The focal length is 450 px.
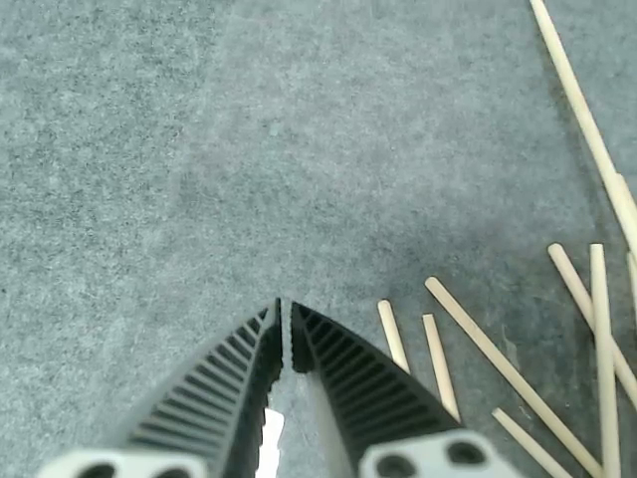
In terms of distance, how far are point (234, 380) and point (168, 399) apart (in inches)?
0.52

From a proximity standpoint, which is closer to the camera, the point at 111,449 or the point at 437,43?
the point at 111,449

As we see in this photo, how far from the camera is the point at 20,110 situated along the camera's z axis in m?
0.23

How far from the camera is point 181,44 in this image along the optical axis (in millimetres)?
234

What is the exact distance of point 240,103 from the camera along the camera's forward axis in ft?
0.74

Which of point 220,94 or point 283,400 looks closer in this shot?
point 283,400

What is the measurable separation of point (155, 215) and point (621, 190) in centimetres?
21.9

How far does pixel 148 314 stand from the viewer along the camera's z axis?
21.5cm

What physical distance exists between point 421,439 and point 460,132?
0.563 ft

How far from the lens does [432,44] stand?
0.733 feet

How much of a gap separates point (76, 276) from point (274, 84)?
13.6 centimetres

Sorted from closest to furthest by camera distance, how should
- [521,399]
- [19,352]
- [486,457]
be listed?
[486,457] → [521,399] → [19,352]

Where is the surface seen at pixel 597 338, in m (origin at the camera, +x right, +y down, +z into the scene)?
(0.122, 0.043, 0.197)

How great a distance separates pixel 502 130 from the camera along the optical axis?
21.5cm

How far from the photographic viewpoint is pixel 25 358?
217mm

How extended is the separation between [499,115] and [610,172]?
57 millimetres

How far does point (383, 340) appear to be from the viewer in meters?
0.20

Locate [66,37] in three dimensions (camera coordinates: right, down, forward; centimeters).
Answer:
(-13.3, -10.7, 23.9)

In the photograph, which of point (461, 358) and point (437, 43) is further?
point (437, 43)

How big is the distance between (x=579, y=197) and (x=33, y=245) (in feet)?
0.86

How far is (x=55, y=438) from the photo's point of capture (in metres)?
0.21

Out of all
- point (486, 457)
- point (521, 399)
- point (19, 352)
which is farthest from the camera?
point (19, 352)

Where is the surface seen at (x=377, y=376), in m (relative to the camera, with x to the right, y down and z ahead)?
(0.013, 0.029, 0.095)
